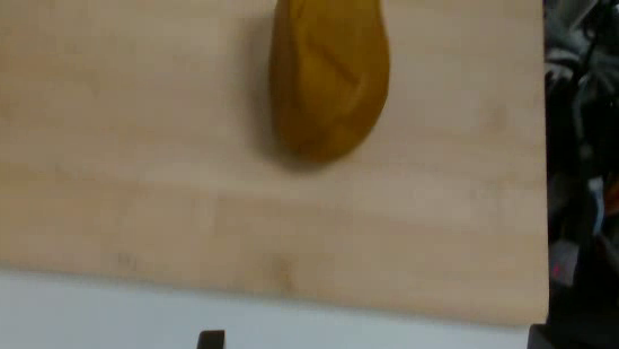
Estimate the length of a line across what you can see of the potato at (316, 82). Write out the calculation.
Physical span ~ 5.9 cm
Endpoints: (268, 82), (388, 82)
Apparent span = 388 - 268 = 120 px
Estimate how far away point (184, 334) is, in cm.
31.5
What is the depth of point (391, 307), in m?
0.329
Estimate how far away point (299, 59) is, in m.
0.296
